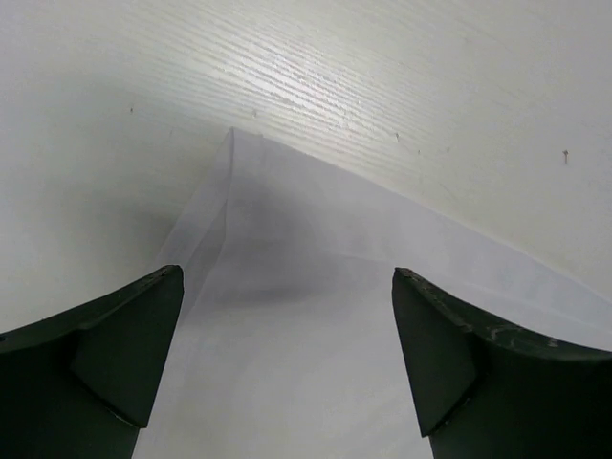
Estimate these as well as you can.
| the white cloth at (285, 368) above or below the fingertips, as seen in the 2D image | below |
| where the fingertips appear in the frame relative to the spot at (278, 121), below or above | below |
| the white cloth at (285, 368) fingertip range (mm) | 151 |
